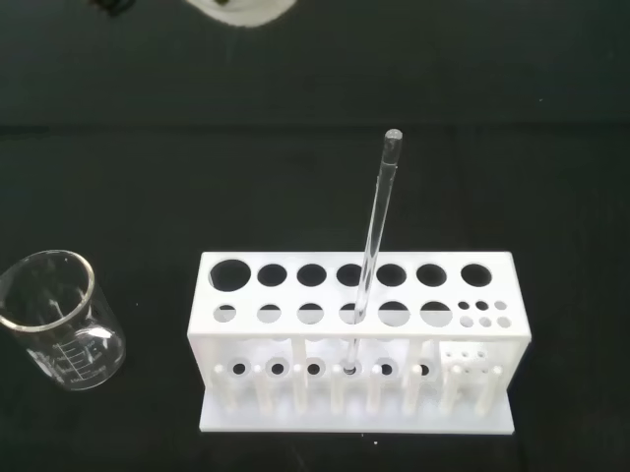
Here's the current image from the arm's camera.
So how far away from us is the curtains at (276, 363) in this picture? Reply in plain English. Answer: No curtains in view, so I can't say.
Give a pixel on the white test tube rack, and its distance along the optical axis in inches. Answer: (356, 344), 17.2 in
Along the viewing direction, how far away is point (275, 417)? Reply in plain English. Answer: The depth of point (275, 417) is 17.6 in.
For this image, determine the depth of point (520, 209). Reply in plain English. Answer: Point (520, 209) is at a depth of 23.1 in.
